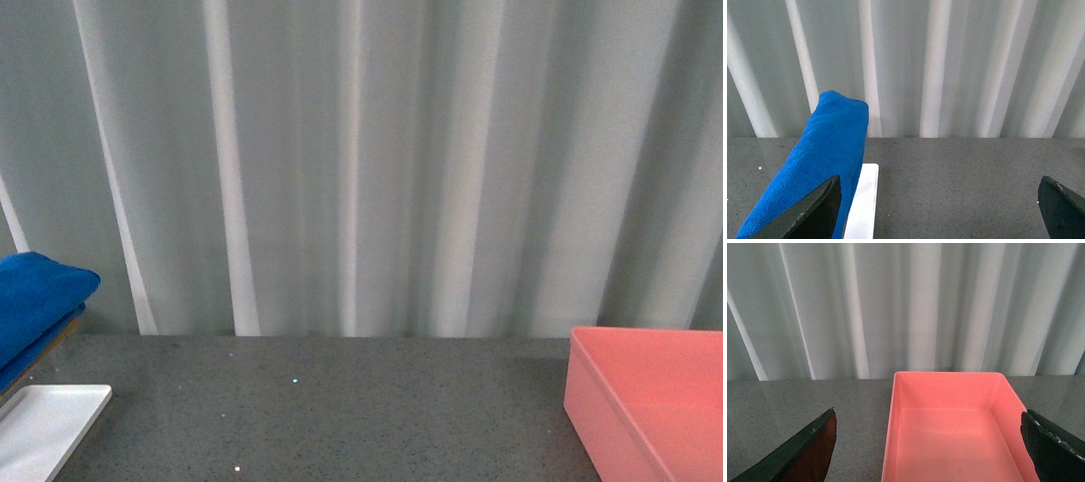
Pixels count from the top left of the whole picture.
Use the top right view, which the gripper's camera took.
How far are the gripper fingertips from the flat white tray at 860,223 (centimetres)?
About 36 cm straight-line.
